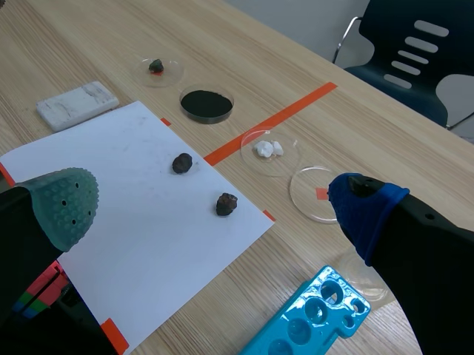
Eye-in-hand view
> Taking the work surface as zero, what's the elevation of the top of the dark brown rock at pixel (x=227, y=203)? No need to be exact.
around 2 centimetres
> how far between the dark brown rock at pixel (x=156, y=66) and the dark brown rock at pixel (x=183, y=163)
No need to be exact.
around 23 centimetres
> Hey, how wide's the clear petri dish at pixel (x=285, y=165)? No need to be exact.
around 9 centimetres
